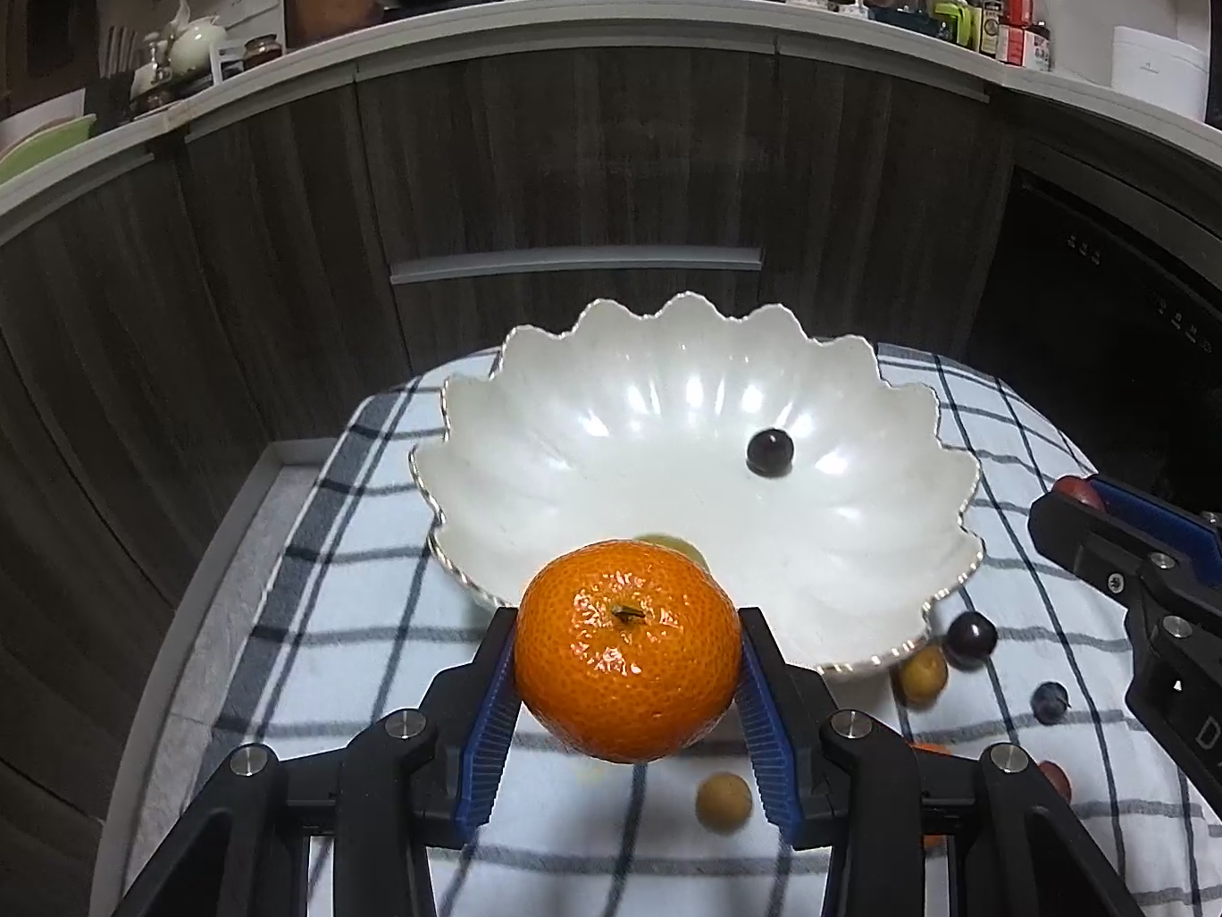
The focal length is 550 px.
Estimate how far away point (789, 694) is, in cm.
8.5
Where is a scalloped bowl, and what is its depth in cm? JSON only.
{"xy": [615, 427], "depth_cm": 35.4}
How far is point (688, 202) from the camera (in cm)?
72.2
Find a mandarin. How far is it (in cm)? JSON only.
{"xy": [625, 637], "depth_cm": 9.1}
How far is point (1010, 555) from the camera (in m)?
0.275
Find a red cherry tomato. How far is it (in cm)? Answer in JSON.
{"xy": [1077, 488], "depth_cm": 11.8}
